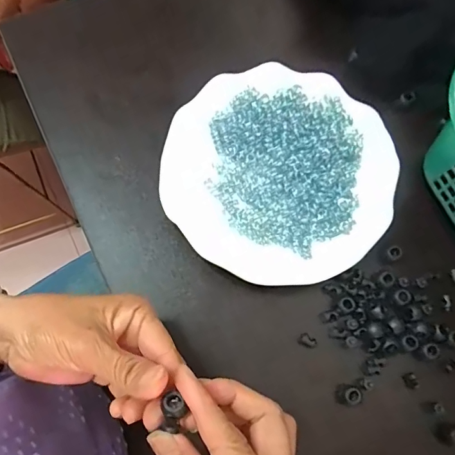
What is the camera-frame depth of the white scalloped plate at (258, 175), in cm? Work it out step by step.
Edge pixels: (159, 174), (399, 174)
Real size parallel to the image plane ≈ 19.9 cm
Apparent size = 399 - 159 = 240 px
Focal length ≈ 420 px
Distance = focal length * real size / apparent size = 420 * 19.9 / 240 = 34.8 cm
